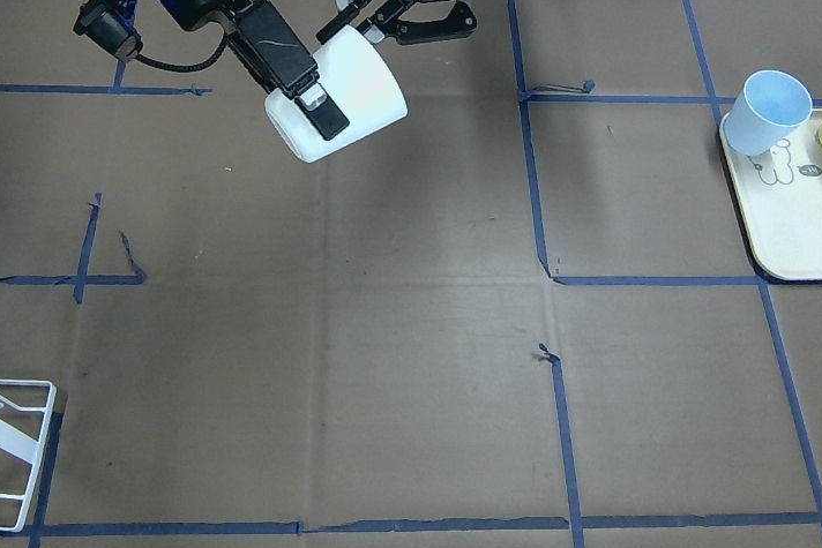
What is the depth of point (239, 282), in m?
0.846
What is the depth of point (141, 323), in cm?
82.6
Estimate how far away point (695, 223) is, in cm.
90.9
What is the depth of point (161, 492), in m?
0.743
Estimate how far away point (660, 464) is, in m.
0.776
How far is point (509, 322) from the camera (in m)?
0.840
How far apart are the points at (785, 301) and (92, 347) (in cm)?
72.7
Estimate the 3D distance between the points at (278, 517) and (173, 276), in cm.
26.6
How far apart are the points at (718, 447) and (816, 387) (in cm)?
12.9
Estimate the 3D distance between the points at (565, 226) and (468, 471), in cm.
28.7
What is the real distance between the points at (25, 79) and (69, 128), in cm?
9.0
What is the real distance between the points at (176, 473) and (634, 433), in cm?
44.3
